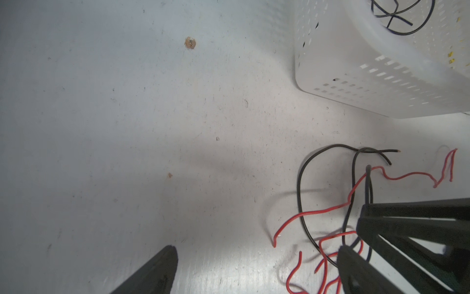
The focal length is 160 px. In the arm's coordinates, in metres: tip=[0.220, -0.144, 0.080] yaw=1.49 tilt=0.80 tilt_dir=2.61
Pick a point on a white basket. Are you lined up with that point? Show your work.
White basket: at (395, 76)
Spot straight below the gripper: (223, 235)
Gap right in the image ≈ 0.107 m
Gap up in the image ≈ 0.117 m
Image right, in the arm's axes = (cos(yaw), sin(yaw)) = (cos(1.49), sin(1.49)) = (0.081, 0.997)
Image up, in the arm's axes = (-sin(yaw), cos(yaw)) = (-0.997, 0.081)
Move = gap right × image right + gap up × image up = 0.107 × (0.081, 0.997) + 0.117 × (-0.997, 0.081) = (-0.108, 0.116) m
New position = tip + move = (0.220, -0.144) + (-0.108, 0.116) = (0.112, -0.028) m
Length of the move = √((-0.108)² + 0.116²) = 0.158 m
Lined up (within 0.02 m)? 0.158 ≥ 0.02, so no
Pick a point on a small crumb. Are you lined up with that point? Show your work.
Small crumb: at (190, 43)
Spot straight below the gripper: (223, 235)
Gap right in the image ≈ -0.041 m
Gap up in the image ≈ 0.174 m
Image right, in the arm's axes = (cos(yaw), sin(yaw)) = (cos(1.49), sin(1.49)) = (0.081, 0.997)
Image up, in the arm's axes = (-sin(yaw), cos(yaw)) = (-0.997, 0.081)
Move = gap right × image right + gap up × image up = -0.041 × (0.081, 0.997) + 0.174 × (-0.997, 0.081) = (-0.177, -0.027) m
New position = tip + move = (0.220, -0.144) + (-0.177, -0.027) = (0.043, -0.171) m
Length of the move = √((-0.177)² + (-0.027)²) = 0.179 m
Lined up (within 0.02 m)? 0.179 ≥ 0.02, so no
